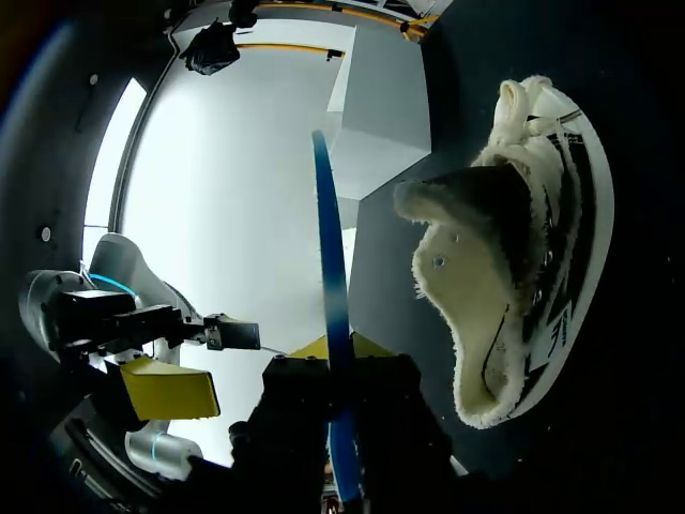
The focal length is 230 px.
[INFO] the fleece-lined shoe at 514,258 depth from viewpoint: 6.2 centimetres
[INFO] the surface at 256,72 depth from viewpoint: 126.5 centimetres
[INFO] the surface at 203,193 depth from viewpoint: 132.2 centimetres
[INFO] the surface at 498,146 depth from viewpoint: 8.8 centimetres
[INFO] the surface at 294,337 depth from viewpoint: 153.0 centimetres
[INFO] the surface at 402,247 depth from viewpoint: 37.4 centimetres
